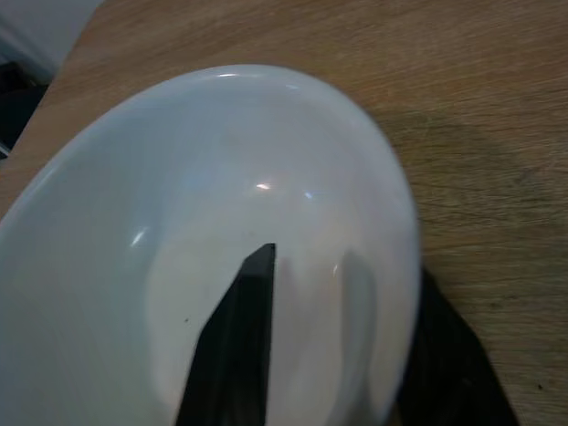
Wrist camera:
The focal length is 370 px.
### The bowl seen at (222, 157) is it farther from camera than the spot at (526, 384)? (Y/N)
Y

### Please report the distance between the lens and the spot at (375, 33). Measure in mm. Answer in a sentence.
The estimated depth of the spot at (375, 33) from the camera is 178 mm.

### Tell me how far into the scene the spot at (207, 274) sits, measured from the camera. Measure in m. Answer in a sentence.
The distance between the lens and the spot at (207, 274) is 0.141 m.

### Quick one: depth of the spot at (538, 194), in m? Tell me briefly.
The spot at (538, 194) sits 0.114 m from the camera.

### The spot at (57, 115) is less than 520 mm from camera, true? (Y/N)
Y

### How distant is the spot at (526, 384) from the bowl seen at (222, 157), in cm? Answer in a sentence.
The vector from the bowl seen at (222, 157) to the spot at (526, 384) has a length of 11.4 cm.

